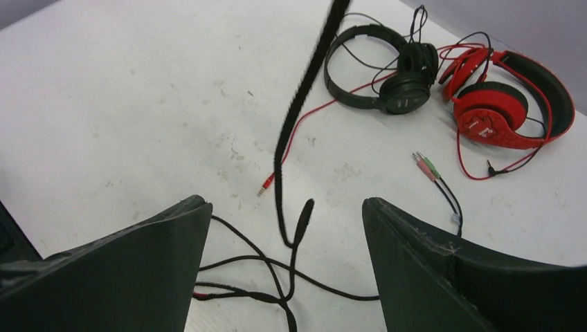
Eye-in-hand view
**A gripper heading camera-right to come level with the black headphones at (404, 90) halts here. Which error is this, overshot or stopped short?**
stopped short

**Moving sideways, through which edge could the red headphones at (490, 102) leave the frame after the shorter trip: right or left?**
right

